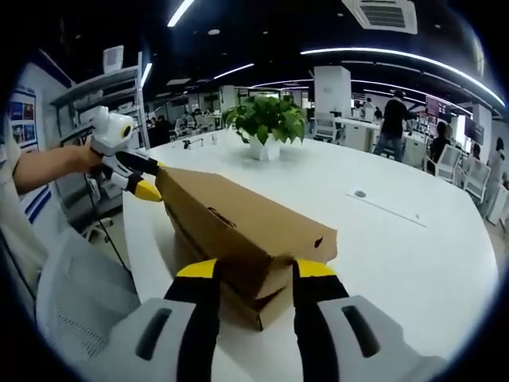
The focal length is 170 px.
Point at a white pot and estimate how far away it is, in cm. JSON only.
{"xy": [267, 151], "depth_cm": 73.9}
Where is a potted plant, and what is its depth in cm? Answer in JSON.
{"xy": [271, 121], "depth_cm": 63.9}
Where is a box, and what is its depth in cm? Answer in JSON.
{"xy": [232, 224], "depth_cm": 11.8}
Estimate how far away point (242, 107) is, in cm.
64.3
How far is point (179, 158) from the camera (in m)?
0.915
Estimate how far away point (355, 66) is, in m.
3.650
